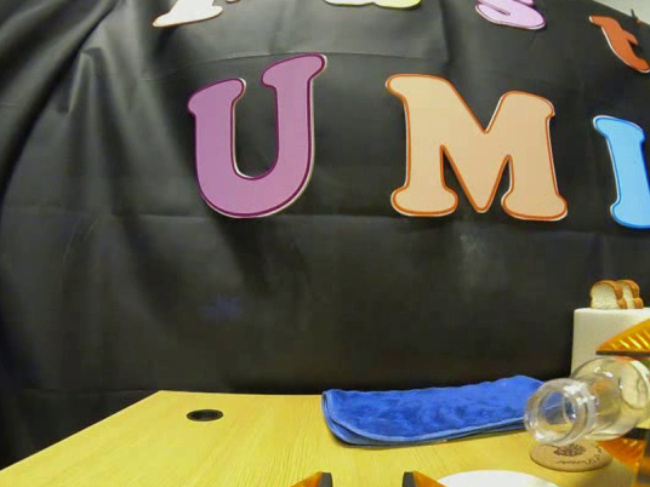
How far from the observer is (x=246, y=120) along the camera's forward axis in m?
0.681

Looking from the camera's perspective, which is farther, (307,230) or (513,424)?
(307,230)

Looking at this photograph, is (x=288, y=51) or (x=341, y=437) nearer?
(x=341, y=437)

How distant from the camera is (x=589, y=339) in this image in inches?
19.93

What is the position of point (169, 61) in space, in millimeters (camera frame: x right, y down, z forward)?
(-348, -473, 728)

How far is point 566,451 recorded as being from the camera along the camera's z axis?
27.5 cm

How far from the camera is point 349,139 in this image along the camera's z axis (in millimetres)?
660

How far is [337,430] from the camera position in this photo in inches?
15.00

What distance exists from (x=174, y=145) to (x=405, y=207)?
0.453 metres

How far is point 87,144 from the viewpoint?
0.669 metres

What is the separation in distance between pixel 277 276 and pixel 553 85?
73.5 centimetres

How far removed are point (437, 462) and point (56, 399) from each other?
2.324 feet

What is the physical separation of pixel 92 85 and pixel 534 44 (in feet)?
3.241

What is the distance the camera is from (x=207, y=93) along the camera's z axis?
69.9 centimetres

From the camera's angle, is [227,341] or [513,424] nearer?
[513,424]

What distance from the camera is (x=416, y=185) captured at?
0.636 metres

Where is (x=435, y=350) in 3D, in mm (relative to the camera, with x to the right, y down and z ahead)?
(184, 199, 601)

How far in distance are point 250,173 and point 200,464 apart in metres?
0.514

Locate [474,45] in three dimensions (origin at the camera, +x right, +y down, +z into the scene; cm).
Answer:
(30.0, -50.9, 70.4)

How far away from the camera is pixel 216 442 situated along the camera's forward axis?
37.6 centimetres

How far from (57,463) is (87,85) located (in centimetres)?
81.9
